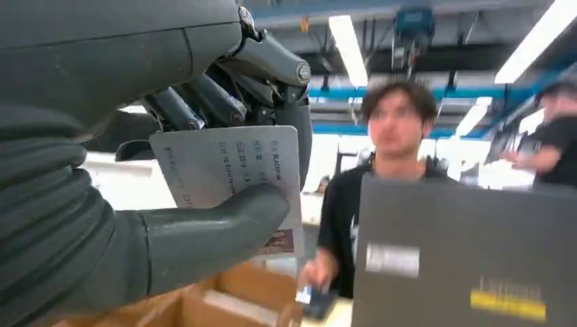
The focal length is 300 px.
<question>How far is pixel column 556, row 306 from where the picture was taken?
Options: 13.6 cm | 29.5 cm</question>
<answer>29.5 cm</answer>
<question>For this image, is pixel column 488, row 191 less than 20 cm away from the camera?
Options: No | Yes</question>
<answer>No</answer>
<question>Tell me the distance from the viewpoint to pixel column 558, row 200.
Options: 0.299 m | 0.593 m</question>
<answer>0.299 m</answer>
